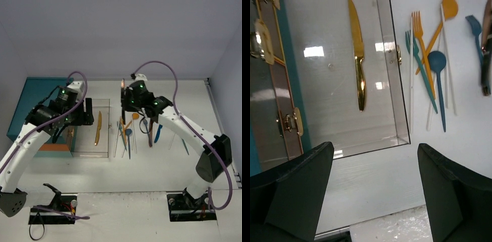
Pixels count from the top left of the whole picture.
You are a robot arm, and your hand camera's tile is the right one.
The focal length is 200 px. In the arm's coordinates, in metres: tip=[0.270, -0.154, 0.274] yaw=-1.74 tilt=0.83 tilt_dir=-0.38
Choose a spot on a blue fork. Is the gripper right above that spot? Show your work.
Blue fork: pixel (472, 22)
Spot straight below the gripper: (351, 122)
Error right in the image ≈ 0.255 m
Error up in the image ≈ 0.214 m
Image right, in the arm's axes = (cos(yaw), sin(yaw)) = (cos(-1.74), sin(-1.74)) = (-0.168, -0.986)
Image up, in the arm's axes = (-sin(yaw), cos(yaw)) = (0.986, -0.168)
Move = error right × image right + error up × image up = 0.255 × (-0.168, -0.986) + 0.214 × (0.986, -0.168) = (0.168, -0.287) m
New position = tip + move = (0.270, -0.154) + (0.168, -0.287) = (0.438, -0.441) m
Length of the move = √(0.168² + (-0.287)²) = 0.333 m
Lined up (within 0.02 m)? 0.333 ≥ 0.02, so no
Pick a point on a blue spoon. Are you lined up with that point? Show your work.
Blue spoon: pixel (438, 60)
Spot straight below the gripper: (351, 122)
Error right in the image ≈ 0.177 m
Error up in the image ≈ 0.129 m
Image right, in the arm's axes = (cos(yaw), sin(yaw)) = (cos(-1.74), sin(-1.74)) = (-0.168, -0.986)
Image up, in the arm's axes = (-sin(yaw), cos(yaw)) = (0.986, -0.168)
Move = error right × image right + error up × image up = 0.177 × (-0.168, -0.986) + 0.129 × (0.986, -0.168) = (0.097, -0.196) m
New position = tip + move = (0.270, -0.154) + (0.097, -0.196) = (0.367, -0.350) m
Length of the move = √(0.097² + (-0.196)²) = 0.219 m
Lined up (within 0.02 m)? 0.219 ≥ 0.02, so no
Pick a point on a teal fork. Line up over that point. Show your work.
Teal fork: pixel (408, 38)
Spot straight below the gripper: (351, 122)
Error right in the image ≈ 0.116 m
Error up in the image ≈ 0.172 m
Image right, in the arm's axes = (cos(yaw), sin(yaw)) = (cos(-1.74), sin(-1.74)) = (-0.168, -0.986)
Image up, in the arm's axes = (-sin(yaw), cos(yaw)) = (0.986, -0.168)
Move = error right × image right + error up × image up = 0.116 × (-0.168, -0.986) + 0.172 × (0.986, -0.168) = (0.150, -0.143) m
New position = tip + move = (0.270, -0.154) + (0.150, -0.143) = (0.420, -0.297) m
Length of the move = √(0.150² + (-0.143)²) = 0.207 m
Lined up already (within 0.02 m)? 0.207 ≥ 0.02, so no
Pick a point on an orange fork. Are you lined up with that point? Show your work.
Orange fork: pixel (421, 40)
Spot straight below the gripper: (351, 122)
Error right in the image ≈ 0.142 m
Error up in the image ≈ 0.169 m
Image right, in the arm's axes = (cos(yaw), sin(yaw)) = (cos(-1.74), sin(-1.74)) = (-0.168, -0.986)
Image up, in the arm's axes = (-sin(yaw), cos(yaw)) = (0.986, -0.168)
Move = error right × image right + error up × image up = 0.142 × (-0.168, -0.986) + 0.169 × (0.986, -0.168) = (0.143, -0.168) m
New position = tip + move = (0.270, -0.154) + (0.143, -0.168) = (0.413, -0.322) m
Length of the move = √(0.143² + (-0.168)²) = 0.221 m
Lined up (within 0.02 m)? 0.221 ≥ 0.02, so no
